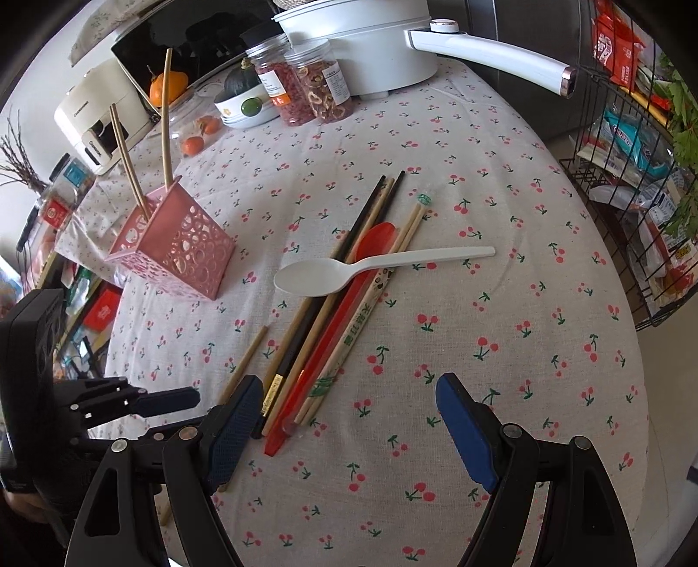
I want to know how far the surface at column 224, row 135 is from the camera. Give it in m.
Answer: Around 0.393 m
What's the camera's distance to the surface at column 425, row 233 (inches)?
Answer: Around 7.9 in
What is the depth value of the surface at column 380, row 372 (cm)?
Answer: Around 16.9 cm
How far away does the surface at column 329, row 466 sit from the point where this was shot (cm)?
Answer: Around 15.0 cm
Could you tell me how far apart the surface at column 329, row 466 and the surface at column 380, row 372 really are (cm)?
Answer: Around 7.1 cm
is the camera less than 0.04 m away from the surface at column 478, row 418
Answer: No
